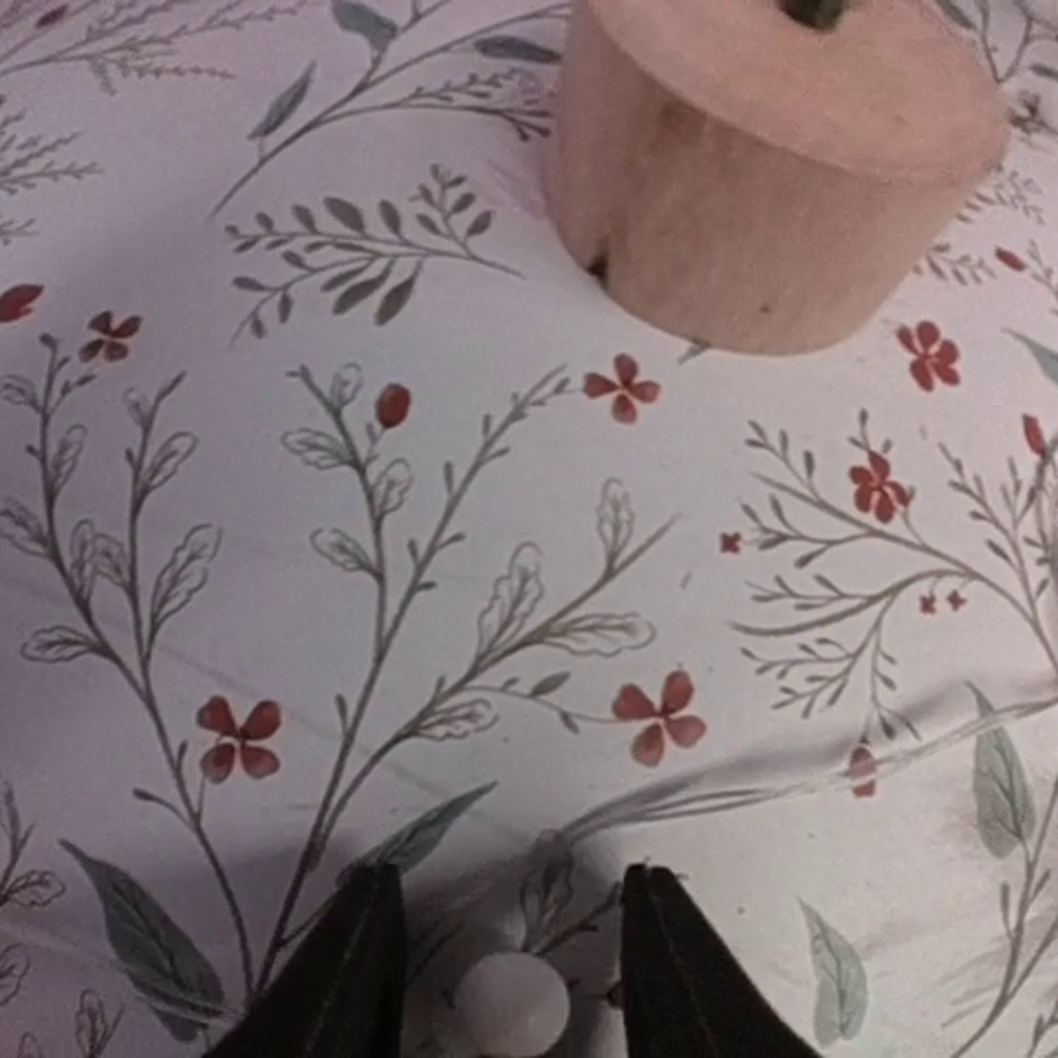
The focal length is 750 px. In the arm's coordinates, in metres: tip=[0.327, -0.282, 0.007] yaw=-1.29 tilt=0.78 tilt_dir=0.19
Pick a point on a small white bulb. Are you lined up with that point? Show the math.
Small white bulb: at (510, 997)
Going straight down, the gripper lands at: (510, 893)
Error right in the picture: about 0.000 m
Error up in the picture: about -0.012 m
Picture right, in the arm's axes = (cos(yaw), sin(yaw)) = (cos(-1.29), sin(-1.29)) = (0.277, -0.961)
Picture up, in the arm's axes = (-sin(yaw), cos(yaw)) = (0.961, 0.277)
Move = error right * picture right + error up * picture up = 0.000 * (0.277, -0.961) + (-0.012) * (0.961, 0.277) = (-0.012, -0.003) m
New position = tip + move = (0.327, -0.282) + (-0.012, -0.003) = (0.315, -0.285) m
Length of the move = sqrt((-0.012)^2 + (-0.003)^2) = 0.012 m
Lined up (within 0.02 m)? 0.012 < 0.02, so yes
